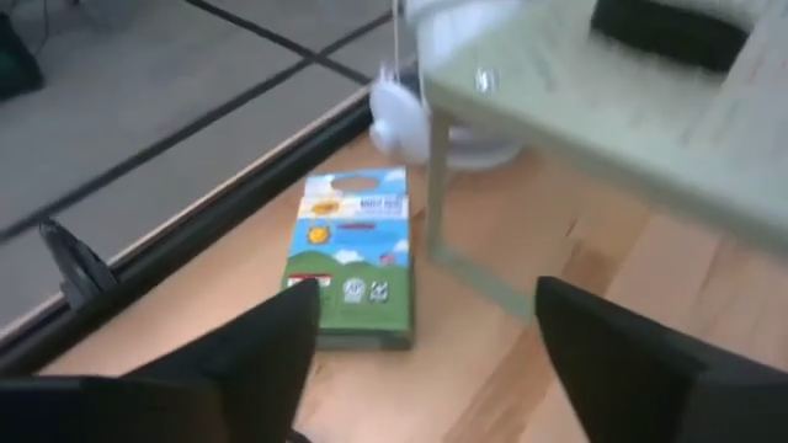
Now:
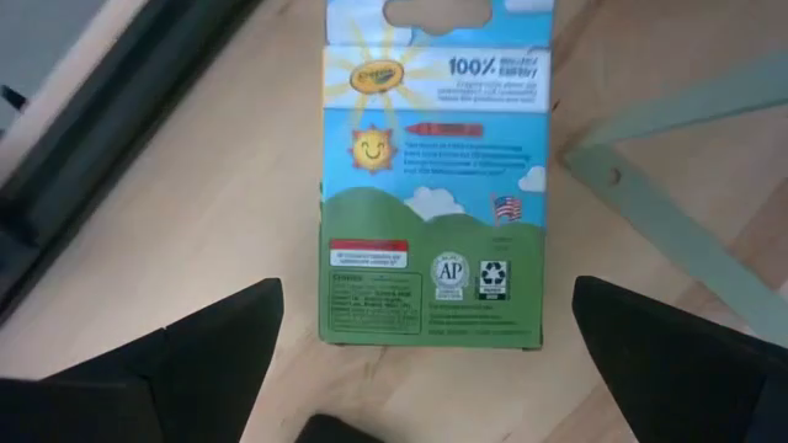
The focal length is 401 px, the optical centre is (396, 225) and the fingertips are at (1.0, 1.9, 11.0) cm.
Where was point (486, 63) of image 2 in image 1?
[378, 202]
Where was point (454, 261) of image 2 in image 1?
[357, 282]
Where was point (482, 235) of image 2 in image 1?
[373, 270]
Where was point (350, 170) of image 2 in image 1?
[306, 243]
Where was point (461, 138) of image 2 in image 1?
[363, 229]
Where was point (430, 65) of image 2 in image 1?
[351, 203]
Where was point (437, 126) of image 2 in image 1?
[352, 225]
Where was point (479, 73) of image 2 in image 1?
[374, 206]
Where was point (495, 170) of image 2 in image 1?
[380, 242]
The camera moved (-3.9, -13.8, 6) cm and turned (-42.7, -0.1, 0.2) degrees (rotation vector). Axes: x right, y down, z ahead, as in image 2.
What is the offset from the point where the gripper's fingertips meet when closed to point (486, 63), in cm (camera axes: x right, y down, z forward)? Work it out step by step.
In image 1: (378, 202)
Lens distortion: small
With the camera's turn undone = (378, 202) rotated by (42.7, 0.1, -0.2) degrees = (370, -190)
Disparity in y = -190 - 63 = -253 px
Pixels from centre = -190 - 225 = -415 px
Depth = (focal length * move down - pixels from centre * move ahead) / disparity = (401 * (-13.8) - (-415) * 6) / (-253) = (-5533.8 - (-2490)) / (-253) = -3043.8 / (-253) = 12.0 cm
Right of the camera = (x - centre x) * depth / focal length = (486 - 396) * 12.0 / 401 = 2.7 cm
Down from the camera = (y - centre y) * depth / focal length = (63 - 225) * 12.0 / 401 = -4.8 cm
Offset = (right, down, depth) - fingertips = (2.7, -4.8, 12.0) - (1.0, 1.9, 11.0) = (1.7, -6.7, 1.0) cm
Between the fingers? no
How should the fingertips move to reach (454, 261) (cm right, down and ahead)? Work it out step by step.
In image 1: (357, 282)
Lens distortion: small
With the camera's turn undone = (357, 282) rotated by (42.7, 0.1, -0.2) degrees = (350, -52)
Disparity in y = -52 - 261 = -313 px
Pixels from centre = -52 - 225 = -277 px
Depth = (focal length * move down - pixels from centre * move ahead) / disparity = (401 * (-13.8) - (-277) * 6) / (-313) = (-5533.8 - (-1662)) / (-313) = -3871.8 / (-313) = 12.4 cm
Right of the camera = (x - centre x) * depth / focal length = (454 - 396) * 12.4 / 401 = 1.8 cm
Down from the camera = (y - centre y) * depth / focal length = (261 - 225) * 12.4 / 401 = 1.1 cm
Offset = (right, down, depth) - fingertips = (1.8, 1.1, 12.4) - (1.0, 1.9, 11.0) = (0.8, -0.8, 1.4) cm
Between the fingers? no
